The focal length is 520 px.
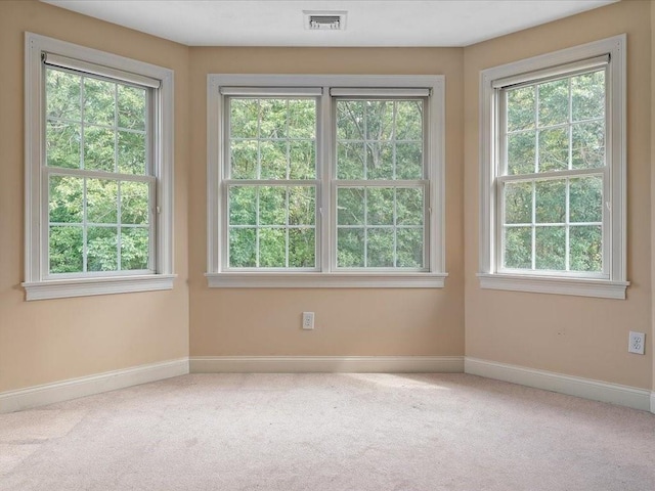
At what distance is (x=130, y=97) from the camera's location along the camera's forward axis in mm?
3773

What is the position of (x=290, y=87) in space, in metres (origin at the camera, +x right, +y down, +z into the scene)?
(-0.29, -1.22, 3.99)

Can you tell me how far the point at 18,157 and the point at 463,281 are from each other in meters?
3.18

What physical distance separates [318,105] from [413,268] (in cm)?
148

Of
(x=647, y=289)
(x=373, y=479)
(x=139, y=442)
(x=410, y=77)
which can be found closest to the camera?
(x=373, y=479)

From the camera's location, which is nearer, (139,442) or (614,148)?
(139,442)

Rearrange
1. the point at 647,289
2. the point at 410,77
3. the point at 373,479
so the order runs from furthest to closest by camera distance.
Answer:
the point at 410,77 → the point at 647,289 → the point at 373,479

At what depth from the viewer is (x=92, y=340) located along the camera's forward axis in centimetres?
352

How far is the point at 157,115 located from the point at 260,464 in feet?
8.76

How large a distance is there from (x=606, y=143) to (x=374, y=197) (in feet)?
5.37

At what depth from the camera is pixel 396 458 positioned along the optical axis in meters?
2.45

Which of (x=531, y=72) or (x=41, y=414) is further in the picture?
(x=531, y=72)

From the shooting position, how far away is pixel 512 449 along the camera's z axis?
2.57 meters

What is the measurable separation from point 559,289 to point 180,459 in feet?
8.60

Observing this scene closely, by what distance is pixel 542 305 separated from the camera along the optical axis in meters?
3.64

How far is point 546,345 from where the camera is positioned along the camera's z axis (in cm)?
362

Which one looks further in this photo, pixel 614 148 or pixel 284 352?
pixel 284 352

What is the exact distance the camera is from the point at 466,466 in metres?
2.37

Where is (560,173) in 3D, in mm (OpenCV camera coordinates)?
(1593, -494, 3549)

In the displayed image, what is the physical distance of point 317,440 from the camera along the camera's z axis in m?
2.68

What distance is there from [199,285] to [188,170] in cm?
90

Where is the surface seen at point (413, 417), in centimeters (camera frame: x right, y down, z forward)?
(50, 100, 302)

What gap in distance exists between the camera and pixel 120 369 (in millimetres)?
3656
